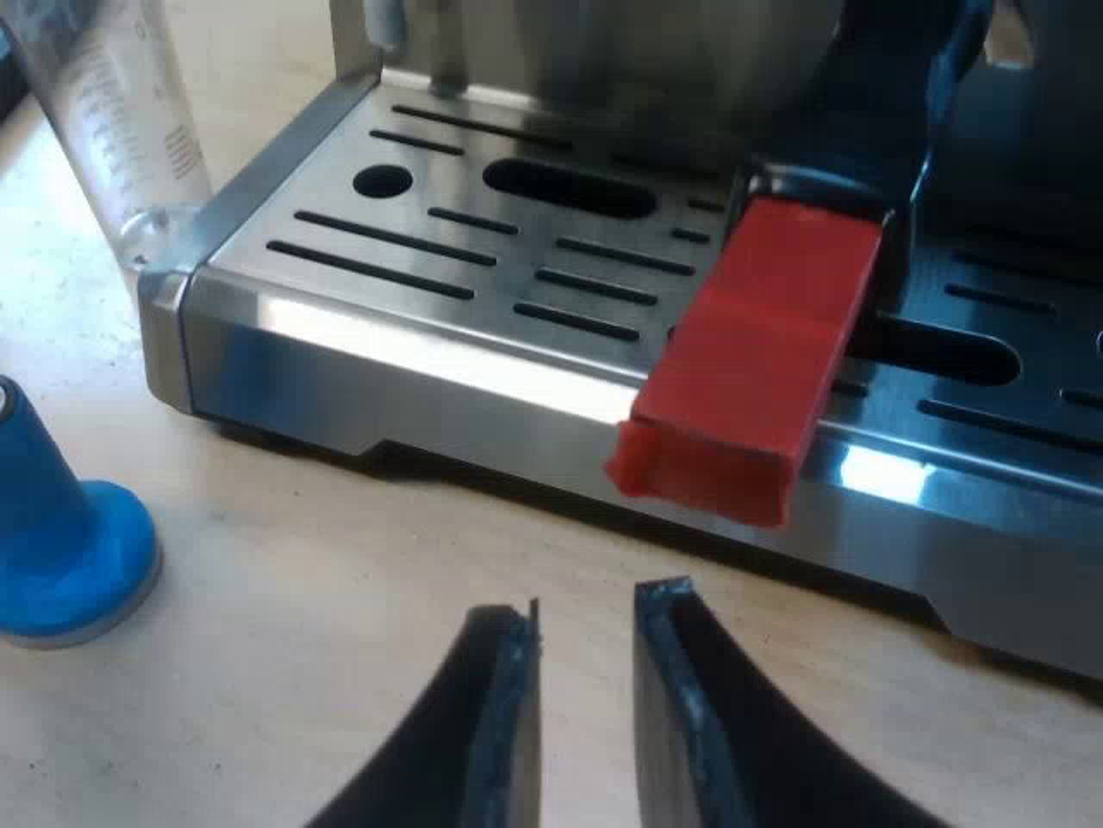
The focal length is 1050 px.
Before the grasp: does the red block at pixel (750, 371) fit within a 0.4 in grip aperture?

No

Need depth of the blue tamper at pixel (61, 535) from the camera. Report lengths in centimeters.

27.7 cm

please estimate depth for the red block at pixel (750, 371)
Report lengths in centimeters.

13.1 cm

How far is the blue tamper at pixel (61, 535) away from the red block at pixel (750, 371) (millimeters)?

215 mm

